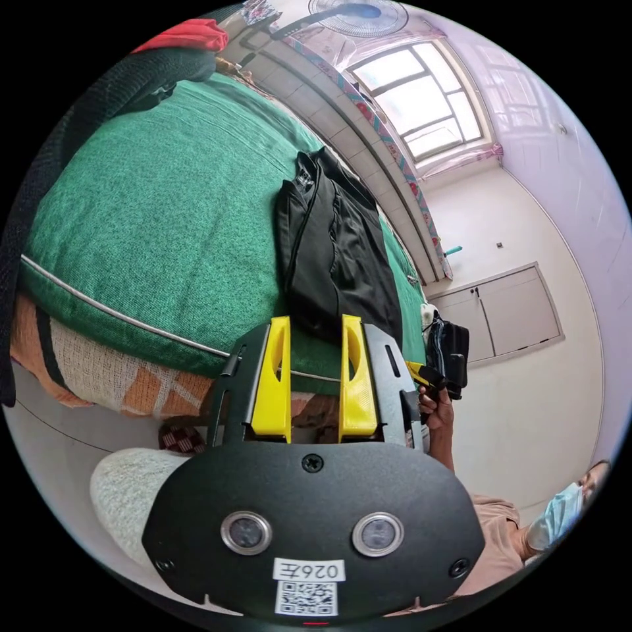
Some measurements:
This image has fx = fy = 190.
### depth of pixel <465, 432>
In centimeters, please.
172.5 cm or so.

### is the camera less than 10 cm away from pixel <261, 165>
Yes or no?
no

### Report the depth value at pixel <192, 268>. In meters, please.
Around 0.137 m.

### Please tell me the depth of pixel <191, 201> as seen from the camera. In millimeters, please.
143 mm or so.

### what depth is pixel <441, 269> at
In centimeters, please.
236.0 cm.

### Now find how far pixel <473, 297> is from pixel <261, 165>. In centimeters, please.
Close to 305.8 cm.

